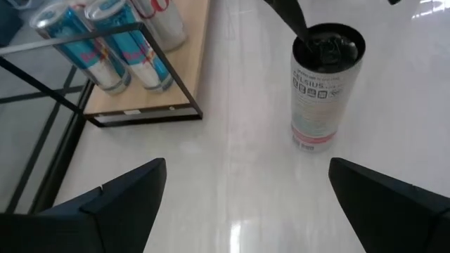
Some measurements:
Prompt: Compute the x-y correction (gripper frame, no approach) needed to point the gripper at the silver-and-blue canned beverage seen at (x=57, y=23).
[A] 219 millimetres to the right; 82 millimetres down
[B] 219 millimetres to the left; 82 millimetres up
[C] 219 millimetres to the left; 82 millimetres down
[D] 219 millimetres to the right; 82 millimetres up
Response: B

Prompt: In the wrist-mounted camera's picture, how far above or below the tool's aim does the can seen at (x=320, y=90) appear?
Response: 19 millimetres up

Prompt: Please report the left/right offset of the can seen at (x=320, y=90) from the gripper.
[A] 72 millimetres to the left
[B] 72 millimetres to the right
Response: B

